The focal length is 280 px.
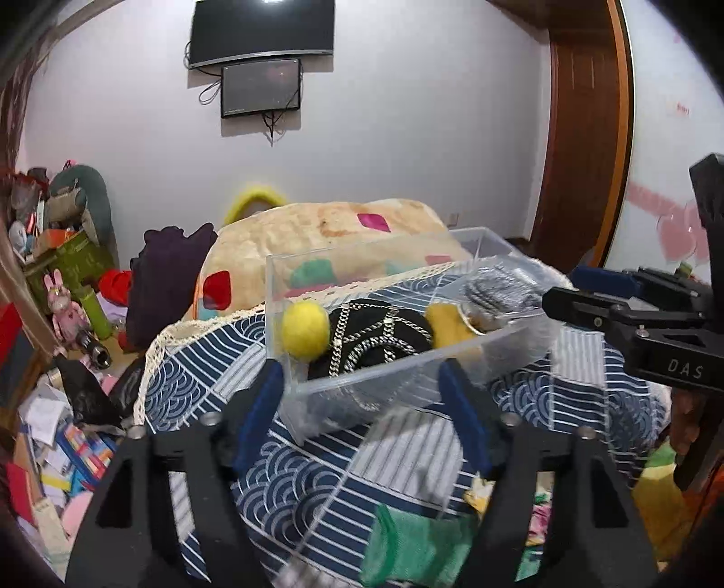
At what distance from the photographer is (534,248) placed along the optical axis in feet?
6.863

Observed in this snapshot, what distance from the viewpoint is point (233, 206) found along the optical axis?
132.8 cm

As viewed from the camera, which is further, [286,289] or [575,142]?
[575,142]

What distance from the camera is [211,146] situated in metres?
1.130

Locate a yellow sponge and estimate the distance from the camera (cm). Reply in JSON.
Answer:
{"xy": [446, 326], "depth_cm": 23.5}

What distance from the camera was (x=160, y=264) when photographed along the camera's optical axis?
54.9cm

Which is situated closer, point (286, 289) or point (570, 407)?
point (570, 407)

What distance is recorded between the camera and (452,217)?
1858 millimetres

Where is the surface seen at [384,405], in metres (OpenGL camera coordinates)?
(0.016, -0.080, -0.186)

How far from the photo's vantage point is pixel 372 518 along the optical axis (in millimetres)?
141

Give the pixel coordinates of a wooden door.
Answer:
(583, 135)

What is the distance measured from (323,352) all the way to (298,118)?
1.408 meters

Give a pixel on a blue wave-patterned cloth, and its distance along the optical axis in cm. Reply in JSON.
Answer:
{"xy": [316, 471], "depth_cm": 17.0}

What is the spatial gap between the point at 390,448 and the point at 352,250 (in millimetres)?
193

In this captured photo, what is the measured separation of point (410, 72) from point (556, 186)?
4.675ft

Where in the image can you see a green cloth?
(416, 547)

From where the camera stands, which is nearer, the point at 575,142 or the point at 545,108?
the point at 575,142

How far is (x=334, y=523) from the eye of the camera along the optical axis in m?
0.138

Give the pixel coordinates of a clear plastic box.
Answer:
(506,343)

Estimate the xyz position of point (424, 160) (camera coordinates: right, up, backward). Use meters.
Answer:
(0.384, 0.818, -1.563)

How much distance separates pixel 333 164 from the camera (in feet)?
4.648

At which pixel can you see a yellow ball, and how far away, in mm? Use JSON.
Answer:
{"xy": [305, 331], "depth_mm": 207}

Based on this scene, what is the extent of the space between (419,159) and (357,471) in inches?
67.12
